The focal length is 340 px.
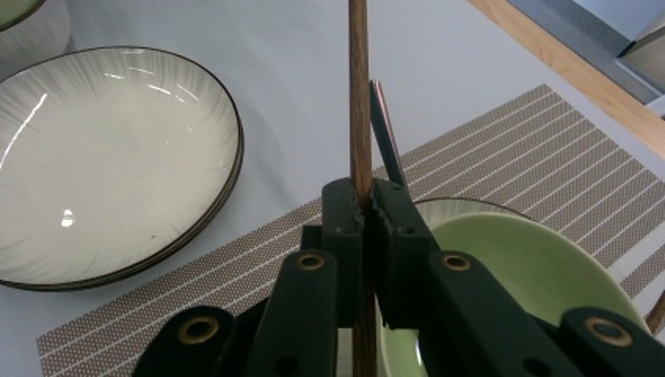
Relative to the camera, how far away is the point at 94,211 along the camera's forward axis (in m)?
0.22

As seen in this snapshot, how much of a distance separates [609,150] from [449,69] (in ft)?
0.52

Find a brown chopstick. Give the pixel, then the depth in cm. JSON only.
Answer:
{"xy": [359, 118], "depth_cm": 10.0}

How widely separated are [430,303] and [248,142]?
22.9cm

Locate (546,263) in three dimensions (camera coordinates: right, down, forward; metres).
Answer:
(0.114, 0.039, 0.179)

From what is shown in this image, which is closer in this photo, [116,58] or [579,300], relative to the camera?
[579,300]

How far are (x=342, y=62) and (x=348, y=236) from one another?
28.4cm

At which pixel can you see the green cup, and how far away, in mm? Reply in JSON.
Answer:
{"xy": [518, 275], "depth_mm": 193}

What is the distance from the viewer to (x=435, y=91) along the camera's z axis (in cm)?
31.8

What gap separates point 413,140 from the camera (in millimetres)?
288

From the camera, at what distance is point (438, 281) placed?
66 mm

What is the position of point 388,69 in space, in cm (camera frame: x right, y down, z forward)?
(5.6, -11.5, 32.9)

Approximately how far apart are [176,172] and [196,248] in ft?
0.19

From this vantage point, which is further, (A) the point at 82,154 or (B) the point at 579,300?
(A) the point at 82,154

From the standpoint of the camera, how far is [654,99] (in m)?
1.29

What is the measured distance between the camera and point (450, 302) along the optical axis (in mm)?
60

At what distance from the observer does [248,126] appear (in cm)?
28.1

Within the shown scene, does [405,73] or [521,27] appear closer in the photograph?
[405,73]

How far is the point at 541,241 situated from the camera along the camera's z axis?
0.17 metres
